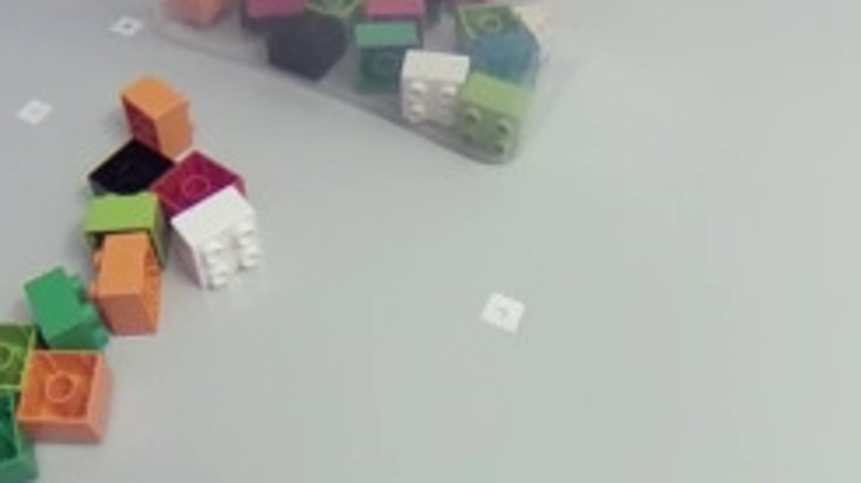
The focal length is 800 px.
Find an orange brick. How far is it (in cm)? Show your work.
Location: (127, 271)
Opposite edges: (124, 232), (124, 334)
Size in pixels = 334 - 232 = 102 px
True size: about 4.3 cm
Depth = focal length * true size / size in pixels = 800 * 4.3 / 102 = 33.7 cm
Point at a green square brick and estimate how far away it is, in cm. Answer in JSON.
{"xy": [1, 341], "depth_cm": 31.4}
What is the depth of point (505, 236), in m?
0.369
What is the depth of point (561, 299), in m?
0.351
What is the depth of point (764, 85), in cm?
44.4
